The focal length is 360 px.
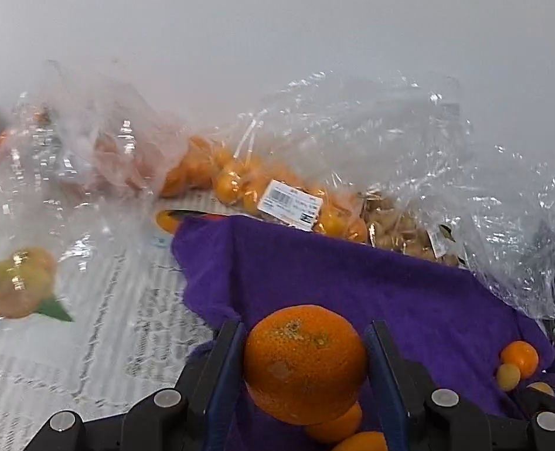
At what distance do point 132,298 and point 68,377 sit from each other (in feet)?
0.25

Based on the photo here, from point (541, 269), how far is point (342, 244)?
0.27 meters

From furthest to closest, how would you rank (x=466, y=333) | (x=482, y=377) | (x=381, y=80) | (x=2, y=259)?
(x=381, y=80) → (x=466, y=333) → (x=482, y=377) → (x=2, y=259)

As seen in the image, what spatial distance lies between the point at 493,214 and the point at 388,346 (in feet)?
1.15

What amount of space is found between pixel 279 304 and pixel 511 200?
0.30 meters

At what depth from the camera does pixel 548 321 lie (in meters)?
0.35

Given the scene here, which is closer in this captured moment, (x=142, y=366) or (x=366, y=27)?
(x=142, y=366)

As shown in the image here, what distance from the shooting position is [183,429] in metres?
0.07

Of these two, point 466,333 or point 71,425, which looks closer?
point 71,425

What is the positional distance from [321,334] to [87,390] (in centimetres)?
14.8

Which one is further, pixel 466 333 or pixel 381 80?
pixel 381 80

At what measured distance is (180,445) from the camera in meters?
0.07

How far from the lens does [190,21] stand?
0.36m

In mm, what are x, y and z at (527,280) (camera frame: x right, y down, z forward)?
(292, 62, 345)

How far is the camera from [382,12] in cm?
36.6

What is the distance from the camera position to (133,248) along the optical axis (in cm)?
27.3

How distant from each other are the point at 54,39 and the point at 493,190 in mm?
566

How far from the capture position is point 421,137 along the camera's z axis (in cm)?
39.4

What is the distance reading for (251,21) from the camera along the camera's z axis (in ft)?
1.20

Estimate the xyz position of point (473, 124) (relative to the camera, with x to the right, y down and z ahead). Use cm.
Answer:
(28.0, -14.9, 45.0)

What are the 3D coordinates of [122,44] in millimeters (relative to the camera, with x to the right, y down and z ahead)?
(-188, -216, 363)

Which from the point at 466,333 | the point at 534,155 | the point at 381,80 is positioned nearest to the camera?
the point at 466,333

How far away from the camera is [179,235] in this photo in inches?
11.55
